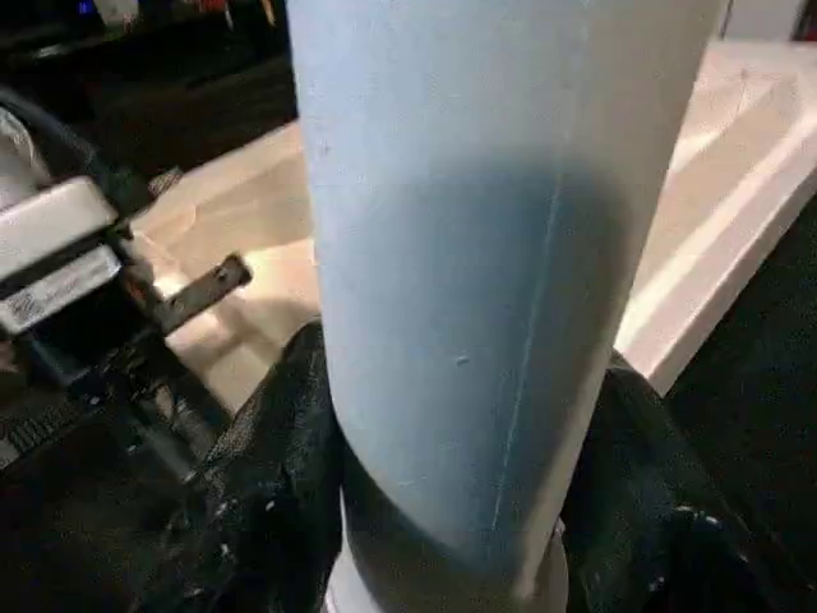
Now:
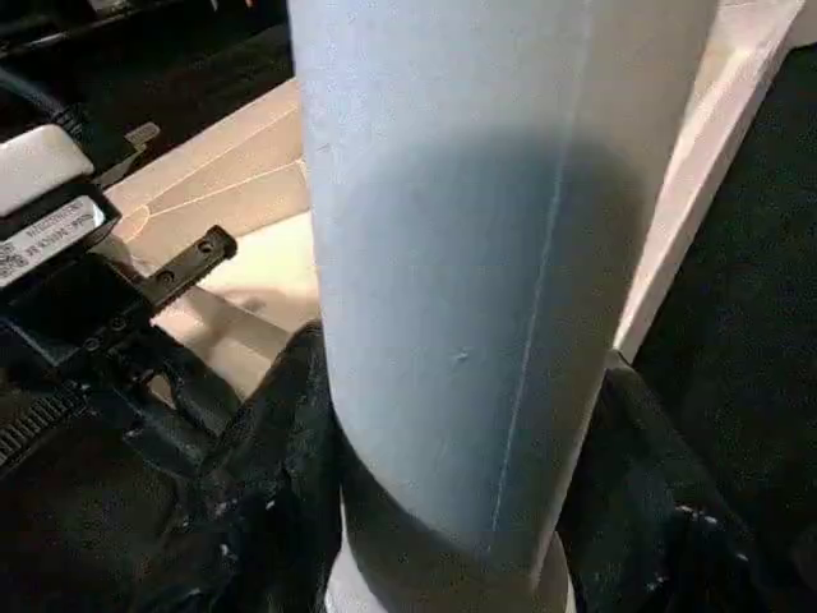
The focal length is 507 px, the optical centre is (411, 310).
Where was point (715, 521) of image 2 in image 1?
on the gripper
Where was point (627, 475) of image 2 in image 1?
on the gripper
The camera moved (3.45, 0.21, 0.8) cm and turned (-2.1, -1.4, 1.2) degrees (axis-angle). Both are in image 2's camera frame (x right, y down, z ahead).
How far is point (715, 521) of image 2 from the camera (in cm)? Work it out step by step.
In image 1: it moves with the camera, so can't triangulate
Depth ≈ 5.5 cm
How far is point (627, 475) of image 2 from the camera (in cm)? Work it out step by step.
In image 1: it moves with the camera, so can't triangulate
Depth ≈ 6.6 cm
